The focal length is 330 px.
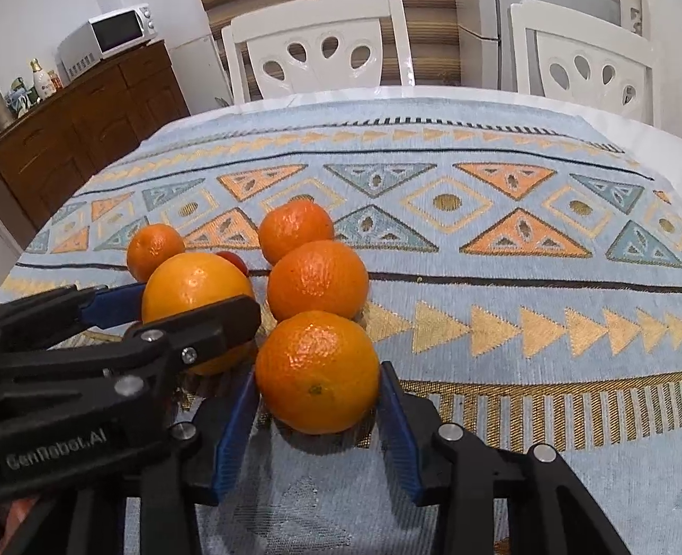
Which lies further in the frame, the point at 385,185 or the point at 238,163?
the point at 238,163

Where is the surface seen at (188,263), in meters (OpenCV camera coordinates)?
(-0.064, -0.006, 0.127)

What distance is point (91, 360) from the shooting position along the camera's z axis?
63mm

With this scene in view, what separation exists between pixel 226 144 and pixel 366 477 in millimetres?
326

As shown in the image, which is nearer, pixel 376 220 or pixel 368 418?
pixel 368 418

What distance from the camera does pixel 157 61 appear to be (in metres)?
1.213

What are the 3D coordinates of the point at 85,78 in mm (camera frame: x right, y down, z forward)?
(-1027, -846, 847)

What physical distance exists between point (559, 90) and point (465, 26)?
773 mm

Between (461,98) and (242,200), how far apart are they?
0.323 meters

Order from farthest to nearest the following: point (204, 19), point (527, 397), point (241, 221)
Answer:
point (204, 19) > point (241, 221) > point (527, 397)

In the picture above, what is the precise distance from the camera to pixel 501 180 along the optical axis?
20.9 cm

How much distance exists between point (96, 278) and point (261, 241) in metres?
0.162

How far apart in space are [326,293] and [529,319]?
0.100 meters

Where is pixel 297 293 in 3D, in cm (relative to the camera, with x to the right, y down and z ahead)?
(-1.7, 0.7, 13.0)

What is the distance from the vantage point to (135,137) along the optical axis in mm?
1212

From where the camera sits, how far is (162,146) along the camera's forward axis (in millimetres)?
386

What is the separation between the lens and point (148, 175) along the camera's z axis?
316mm

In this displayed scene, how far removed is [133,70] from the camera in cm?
108.7

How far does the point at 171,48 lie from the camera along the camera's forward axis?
135.6 centimetres

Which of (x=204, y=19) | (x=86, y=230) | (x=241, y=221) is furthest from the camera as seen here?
(x=204, y=19)

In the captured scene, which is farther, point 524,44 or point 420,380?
point 524,44

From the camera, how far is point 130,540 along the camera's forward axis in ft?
0.286

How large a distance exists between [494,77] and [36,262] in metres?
1.196
